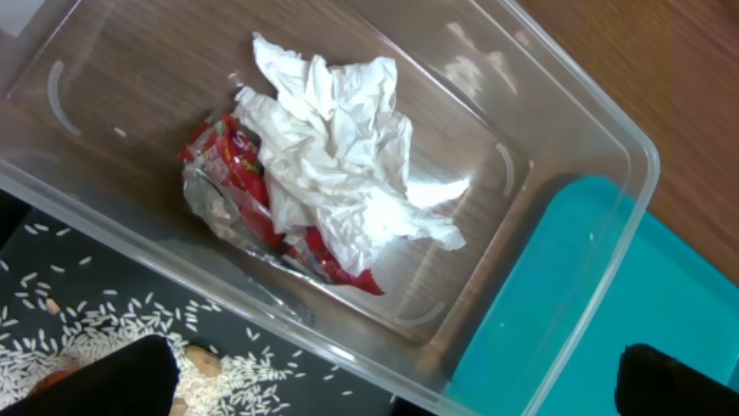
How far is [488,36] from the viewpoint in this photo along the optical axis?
254mm

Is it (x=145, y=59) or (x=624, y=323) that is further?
(x=624, y=323)

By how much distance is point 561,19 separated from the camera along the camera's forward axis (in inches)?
13.86

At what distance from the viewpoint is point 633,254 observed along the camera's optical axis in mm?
388

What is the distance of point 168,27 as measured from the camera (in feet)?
0.874

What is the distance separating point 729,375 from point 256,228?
1.572 ft

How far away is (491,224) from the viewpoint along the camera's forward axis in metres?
0.345

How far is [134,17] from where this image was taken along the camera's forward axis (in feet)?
0.856

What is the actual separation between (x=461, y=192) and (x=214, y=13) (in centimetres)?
19.7

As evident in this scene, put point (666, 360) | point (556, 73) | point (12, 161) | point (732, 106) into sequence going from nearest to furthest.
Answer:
point (666, 360), point (12, 161), point (556, 73), point (732, 106)

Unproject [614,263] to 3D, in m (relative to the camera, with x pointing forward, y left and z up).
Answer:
(0.254, -0.138, -0.031)

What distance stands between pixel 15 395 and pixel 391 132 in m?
0.246

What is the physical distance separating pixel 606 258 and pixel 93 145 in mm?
292

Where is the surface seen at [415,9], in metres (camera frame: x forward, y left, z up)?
(0.273, -0.028, 0.119)

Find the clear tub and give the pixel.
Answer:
[612, 131]

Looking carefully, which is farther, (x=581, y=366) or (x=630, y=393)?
(x=581, y=366)

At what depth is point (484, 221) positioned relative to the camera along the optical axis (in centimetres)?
34.3

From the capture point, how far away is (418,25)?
28.6 cm
